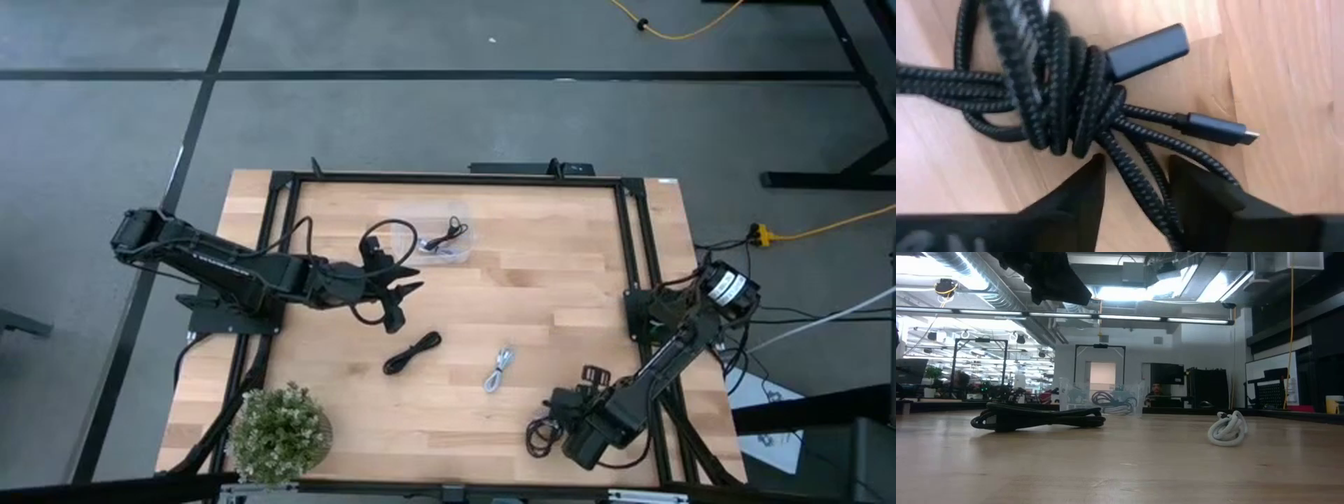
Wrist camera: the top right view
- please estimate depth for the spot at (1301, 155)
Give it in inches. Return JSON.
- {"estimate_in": 4.1}
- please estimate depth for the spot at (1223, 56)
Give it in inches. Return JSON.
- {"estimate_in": 3.5}
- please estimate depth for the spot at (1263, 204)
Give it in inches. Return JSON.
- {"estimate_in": 2.4}
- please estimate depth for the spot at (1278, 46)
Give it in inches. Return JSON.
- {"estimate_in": 3.6}
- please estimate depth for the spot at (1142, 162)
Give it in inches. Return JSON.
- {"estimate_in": 3.9}
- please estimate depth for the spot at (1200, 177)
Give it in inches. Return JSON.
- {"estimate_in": 3.1}
